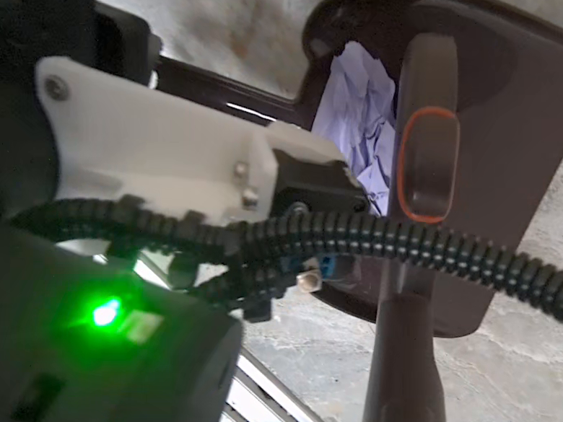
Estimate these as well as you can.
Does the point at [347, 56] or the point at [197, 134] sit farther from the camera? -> The point at [347, 56] sits farther back.
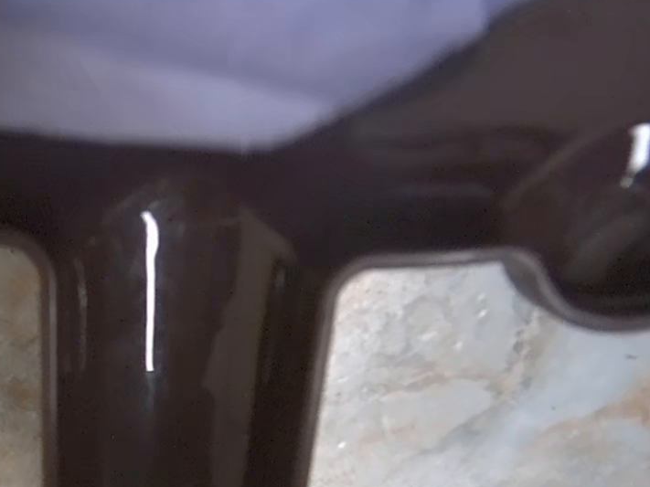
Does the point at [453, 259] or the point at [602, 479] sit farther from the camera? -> The point at [602, 479] sits farther back.
